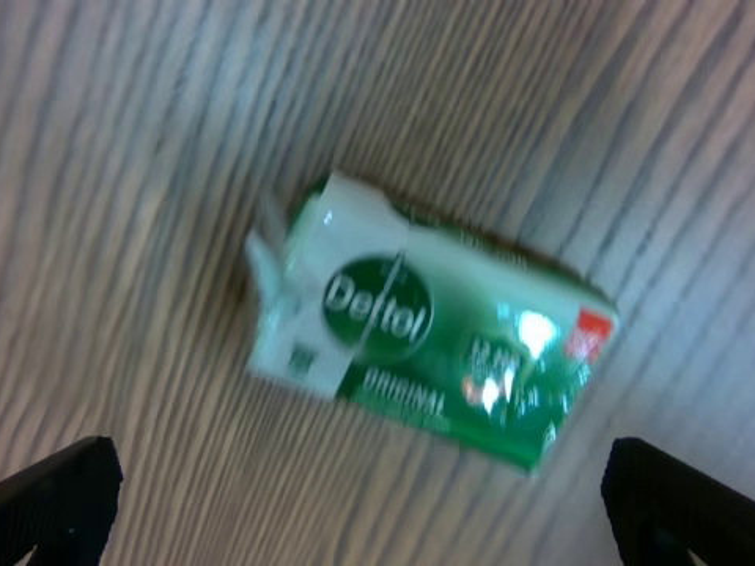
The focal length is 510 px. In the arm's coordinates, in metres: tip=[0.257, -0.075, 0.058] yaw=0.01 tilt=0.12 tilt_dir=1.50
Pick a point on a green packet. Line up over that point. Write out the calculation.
Green packet: at (427, 324)
Going straight down, the gripper lands at: (353, 367)
Error right in the image ≈ 0.019 m
Error up in the image ≈ 0.012 m
Image right, in the arm's axes = (cos(yaw), sin(yaw)) = (cos(0.01), sin(0.01)) = (1.000, 0.010)
Image up, in the arm's axes = (-sin(yaw), cos(yaw)) = (-0.010, 1.000)
Move = error right × image right + error up × image up = 0.019 × (1.000, 0.010) + 0.012 × (-0.010, 1.000) = (0.019, 0.012) m
New position = tip + move = (0.257, -0.075) + (0.019, 0.012) = (0.276, -0.063) m
Length of the move = √(0.019² + 0.012²) = 0.022 m
Lined up before the move (within 0.02 m)? 0.022 ≥ 0.02, so no
